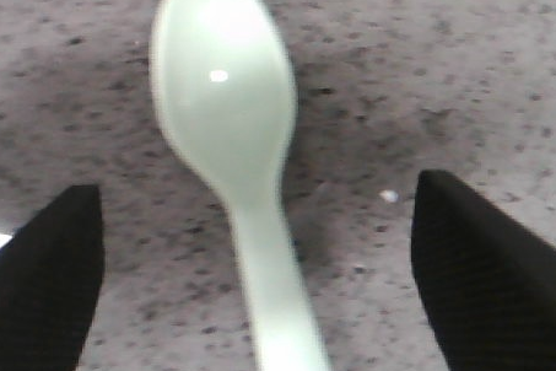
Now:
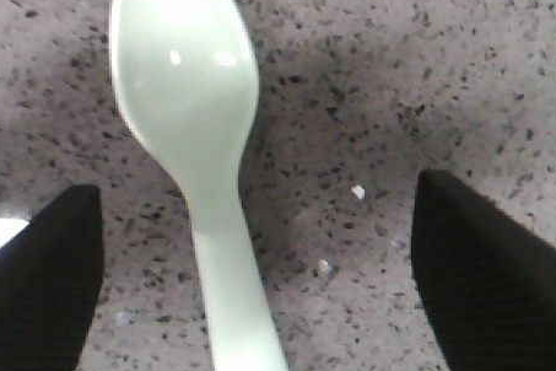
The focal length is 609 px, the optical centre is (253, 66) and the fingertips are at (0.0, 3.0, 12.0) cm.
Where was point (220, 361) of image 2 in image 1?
[265, 364]
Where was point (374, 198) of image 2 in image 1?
[404, 201]
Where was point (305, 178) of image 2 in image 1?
[337, 186]
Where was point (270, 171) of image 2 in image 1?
[304, 181]
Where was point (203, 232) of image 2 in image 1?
[246, 244]
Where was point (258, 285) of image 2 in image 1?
[299, 292]
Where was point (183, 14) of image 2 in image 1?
[224, 35]
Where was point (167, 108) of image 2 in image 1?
[210, 126]
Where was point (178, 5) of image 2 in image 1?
[219, 27]
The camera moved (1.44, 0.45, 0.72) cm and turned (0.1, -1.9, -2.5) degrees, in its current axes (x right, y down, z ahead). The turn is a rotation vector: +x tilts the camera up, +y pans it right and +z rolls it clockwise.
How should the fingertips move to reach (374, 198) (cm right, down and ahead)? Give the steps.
Match in image 1: (404, 201)
Lens distortion: small
Without the rotation = (404, 201) rotated by (-0.1, 1.9, 2.5) degrees = (420, 210)
Shift in x = 420 − 374 = 46 px
Pixels from centre = 420 − 253 = 167 px
Depth = (focal length × move right − pixels from centre × move ahead) ÷ shift = (609 × 1.44 − 167 × 0.72) ÷ 46 = (876.96 − 120.24) ÷ 46 = 756.72 ÷ 46 = 16.5 cm
Right of the camera = (x − centre x) × depth ÷ focal length = (374 − 253) × 16.5 ÷ 609 = 3.3 cm
Down from the camera = (y − centre y) × depth ÷ focal length = (198 − 66) × 16.5 ÷ 609 = 3.6 cm
Offset = (right, down, depth) − fingertips = (3.3, 3.6, 16.5) − (0.0, 3.0, 12.0) = (3.3, 0.6, 4.5) cm
Between the fingers? no
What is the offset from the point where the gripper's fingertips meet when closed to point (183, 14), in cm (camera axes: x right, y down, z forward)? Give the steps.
Match in image 1: (224, 35)
Lens distortion: small
Without the rotation = (224, 35) rotated by (-0.1, 1.9, 2.5) degrees = (246, 35)
Shift in x = 246 − 183 = 63 px
Pixels from centre = 246 − 253 = -7 px
Depth = (focal length × move right − pixels from centre × move ahead) ÷ shift = (609 × 1.44 − (-7) × 0.72) ÷ 63 = (876.96 − (-5.04)) ÷ 63 = 882 ÷ 63 = 14.0 cm
Right of the camera = (x − centre x) × depth ÷ focal length = (183 − 253) × 14.0 ÷ 609 = -1.6 cm
Down from the camera = (y − centre y) × depth ÷ focal length = (14 − 66) × 14.0 ÷ 609 = -1.2 cm
Offset = (right, down, depth) − fingertips = (-1.6, -1.2, 14.0) − (0.0, 3.0, 12.0) = (-1.6, -4.2, 2.0) cm
Between the fingers? no
